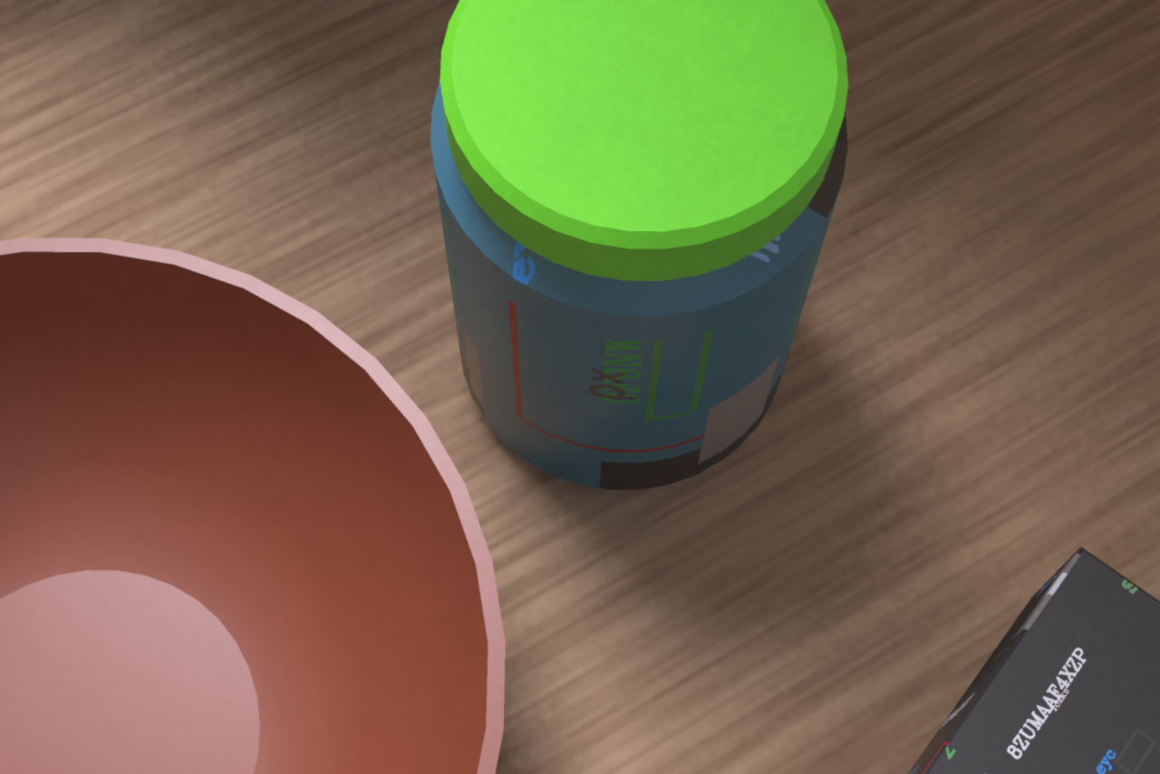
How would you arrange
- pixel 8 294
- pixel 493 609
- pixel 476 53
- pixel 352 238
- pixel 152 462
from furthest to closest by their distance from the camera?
pixel 352 238 → pixel 152 462 → pixel 8 294 → pixel 493 609 → pixel 476 53

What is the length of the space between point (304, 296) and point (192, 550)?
6.5 centimetres

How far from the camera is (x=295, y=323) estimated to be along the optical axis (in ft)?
1.015

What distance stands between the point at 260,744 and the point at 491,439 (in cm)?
8.1

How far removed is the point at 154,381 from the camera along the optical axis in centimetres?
33.3

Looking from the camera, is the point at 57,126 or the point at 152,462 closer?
the point at 152,462

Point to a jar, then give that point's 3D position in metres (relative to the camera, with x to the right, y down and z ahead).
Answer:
(633, 219), at (0.008, -0.026, 0.253)

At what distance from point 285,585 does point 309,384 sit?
0.045 metres

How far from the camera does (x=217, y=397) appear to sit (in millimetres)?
332

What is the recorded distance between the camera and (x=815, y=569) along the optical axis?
34.7 cm

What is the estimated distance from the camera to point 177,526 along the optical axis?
1.125ft

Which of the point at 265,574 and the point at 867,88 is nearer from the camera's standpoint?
the point at 265,574

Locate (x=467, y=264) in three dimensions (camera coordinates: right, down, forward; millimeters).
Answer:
(-20, -22, 286)

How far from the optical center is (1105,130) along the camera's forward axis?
391 mm

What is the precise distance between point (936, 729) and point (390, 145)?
0.182 meters

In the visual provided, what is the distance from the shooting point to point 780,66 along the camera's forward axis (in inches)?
10.40

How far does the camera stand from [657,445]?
0.324 meters

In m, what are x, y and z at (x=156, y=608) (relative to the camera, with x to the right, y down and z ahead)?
(-0.088, 0.046, 0.338)
